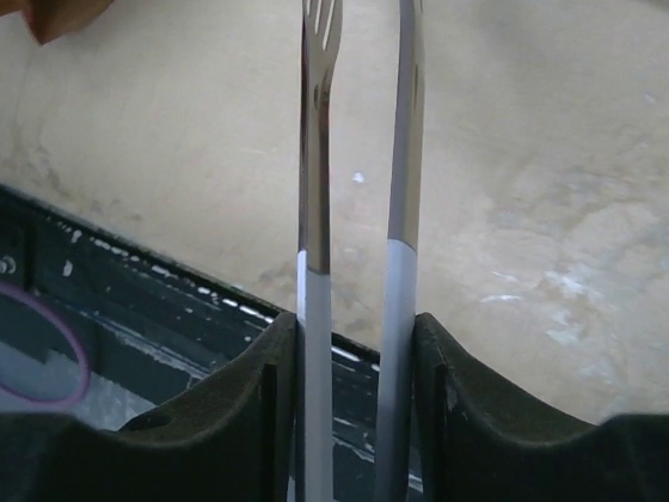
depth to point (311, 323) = 13cm.
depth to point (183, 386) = 37cm.
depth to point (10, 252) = 40cm.
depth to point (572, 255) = 25cm.
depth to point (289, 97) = 29cm.
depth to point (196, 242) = 34cm.
